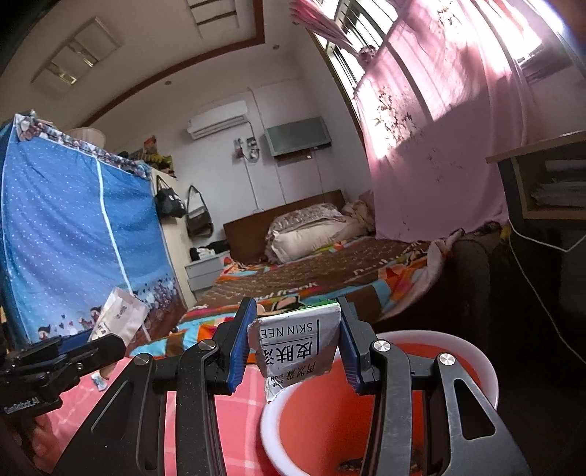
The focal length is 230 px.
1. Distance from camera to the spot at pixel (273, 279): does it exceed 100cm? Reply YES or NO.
YES
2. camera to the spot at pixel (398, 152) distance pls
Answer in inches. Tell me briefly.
The spot at pixel (398, 152) lies at roughly 49.3in from the camera.
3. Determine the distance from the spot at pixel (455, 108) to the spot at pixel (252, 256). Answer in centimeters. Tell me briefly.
Straight-line distance, the spot at pixel (455, 108) to the spot at pixel (252, 256): 225.8cm.
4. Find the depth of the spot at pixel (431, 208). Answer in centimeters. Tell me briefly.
The spot at pixel (431, 208) is at a depth of 108.0cm.
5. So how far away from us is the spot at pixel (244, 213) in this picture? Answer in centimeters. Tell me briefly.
The z-distance from the camera to the spot at pixel (244, 213) is 263.4cm.
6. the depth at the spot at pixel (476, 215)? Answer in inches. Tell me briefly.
The spot at pixel (476, 215) sits 28.7in from the camera.
